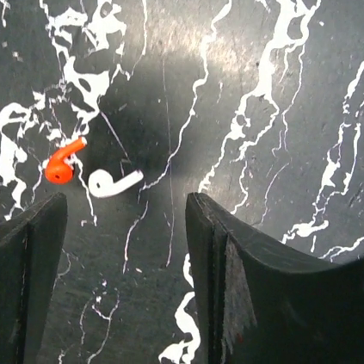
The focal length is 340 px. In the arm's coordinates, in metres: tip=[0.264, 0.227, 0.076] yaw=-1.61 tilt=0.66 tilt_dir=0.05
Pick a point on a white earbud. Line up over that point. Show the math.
White earbud: pixel (102, 184)
Going straight down, the gripper lands at: (135, 166)
Gap right in the picture ≈ -0.019 m
Gap up in the picture ≈ -0.010 m
Picture right, in the arm's axes = (cos(yaw), sin(yaw)) = (cos(-1.61), sin(-1.61)) = (-0.039, -0.999)
Picture up, in the arm's axes = (-sin(yaw), cos(yaw)) = (0.999, -0.039)
Move = gap right · picture right + gap up · picture up = -0.019 · (-0.039, -0.999) + (-0.010) · (0.999, -0.039) = (-0.009, 0.019) m
Target = tip + move = (0.264, 0.227) + (-0.009, 0.019) = (0.255, 0.246) m
Length of the move = √((-0.009)² + 0.019²) = 0.021 m
Lined up before moving (within 0.02 m)? 0.021 ≥ 0.02, so no
